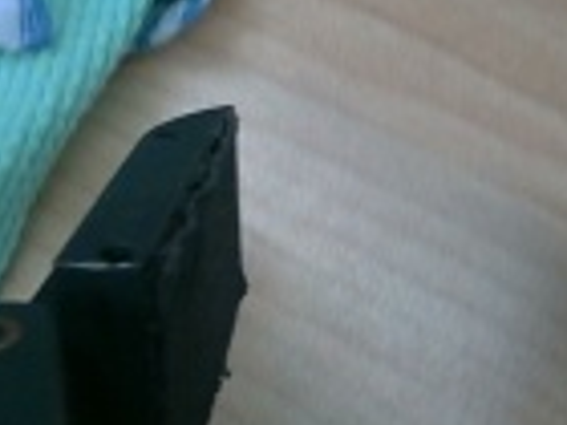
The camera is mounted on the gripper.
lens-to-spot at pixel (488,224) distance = 12.3 centimeters
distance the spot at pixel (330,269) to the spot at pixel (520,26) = 4.8 centimeters
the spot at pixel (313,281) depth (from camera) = 12.3 centimeters
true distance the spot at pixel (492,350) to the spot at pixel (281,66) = 5.1 centimeters
